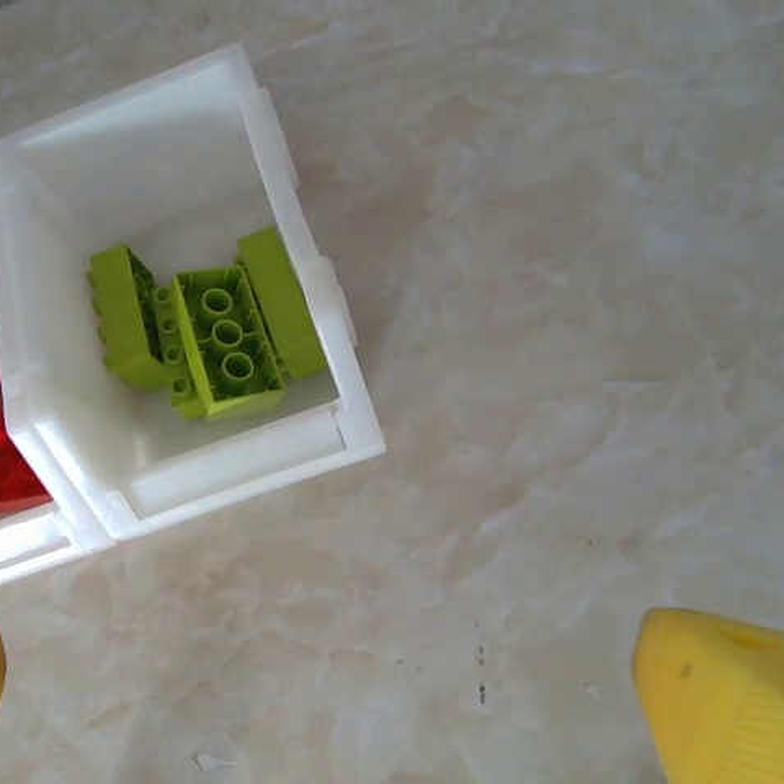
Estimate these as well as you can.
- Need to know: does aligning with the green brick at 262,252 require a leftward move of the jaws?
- yes
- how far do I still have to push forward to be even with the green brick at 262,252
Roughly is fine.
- about 0.22 metres
